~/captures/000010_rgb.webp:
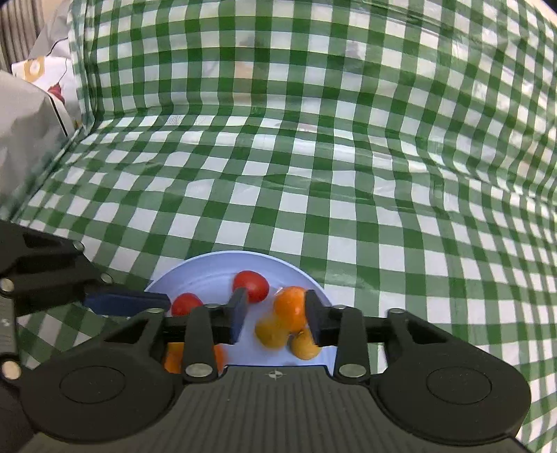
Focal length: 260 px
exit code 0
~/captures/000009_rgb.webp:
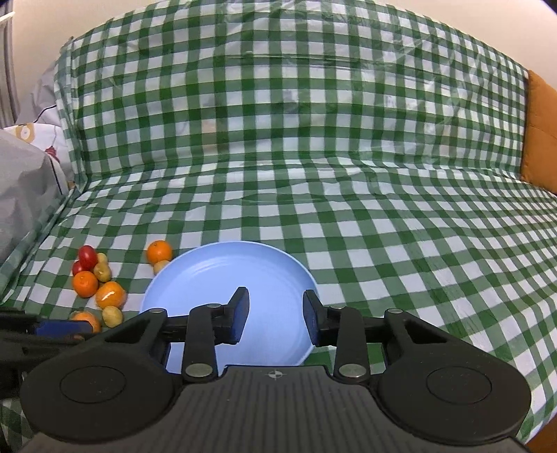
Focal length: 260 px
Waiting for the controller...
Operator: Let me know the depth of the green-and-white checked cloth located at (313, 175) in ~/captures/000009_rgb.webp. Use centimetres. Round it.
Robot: 52
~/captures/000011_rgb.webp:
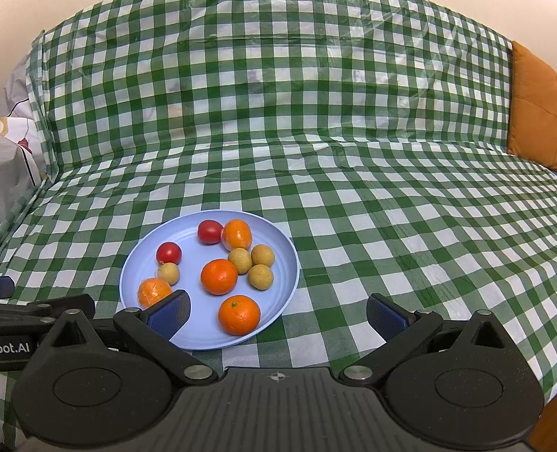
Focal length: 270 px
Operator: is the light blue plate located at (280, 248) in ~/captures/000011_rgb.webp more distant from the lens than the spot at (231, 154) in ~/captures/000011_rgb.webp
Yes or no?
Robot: No
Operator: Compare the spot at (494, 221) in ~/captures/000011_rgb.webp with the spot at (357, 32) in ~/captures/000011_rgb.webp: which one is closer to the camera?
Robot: spot at (494, 221) in ~/captures/000011_rgb.webp
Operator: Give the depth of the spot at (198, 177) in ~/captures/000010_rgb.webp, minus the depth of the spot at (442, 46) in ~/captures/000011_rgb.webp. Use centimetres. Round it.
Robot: -19
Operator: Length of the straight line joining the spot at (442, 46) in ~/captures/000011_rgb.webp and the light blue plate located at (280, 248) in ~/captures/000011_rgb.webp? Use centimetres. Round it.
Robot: 73
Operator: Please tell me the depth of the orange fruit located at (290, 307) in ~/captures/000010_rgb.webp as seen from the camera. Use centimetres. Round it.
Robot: 21
